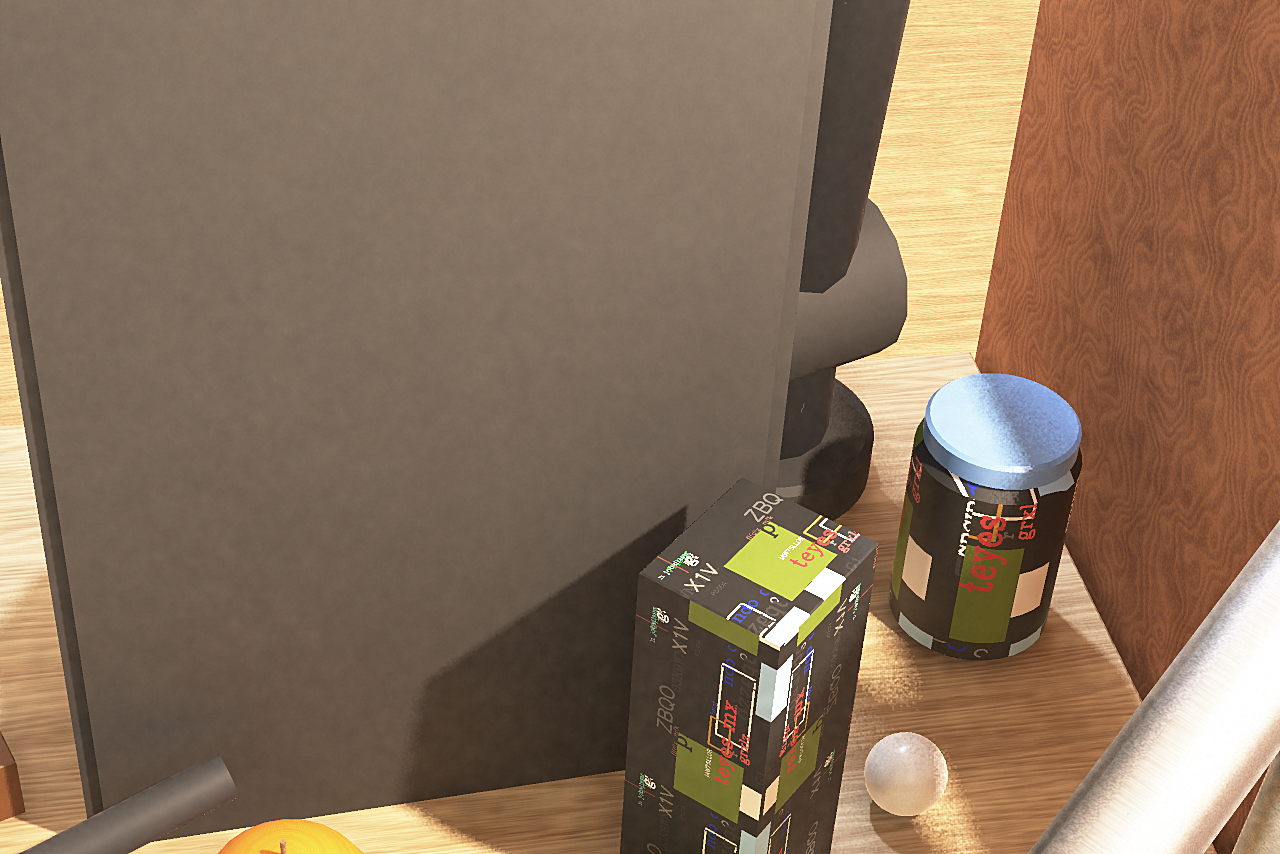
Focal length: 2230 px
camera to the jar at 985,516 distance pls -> 109.1 cm
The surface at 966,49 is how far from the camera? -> 322.0 cm
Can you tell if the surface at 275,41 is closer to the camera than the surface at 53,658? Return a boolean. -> true
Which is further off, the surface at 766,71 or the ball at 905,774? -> the ball at 905,774
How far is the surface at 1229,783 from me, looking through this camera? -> 66.4 cm
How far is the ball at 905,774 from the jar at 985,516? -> 13.4 cm
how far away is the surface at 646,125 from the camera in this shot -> 85.6 cm
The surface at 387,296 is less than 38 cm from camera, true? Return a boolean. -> false
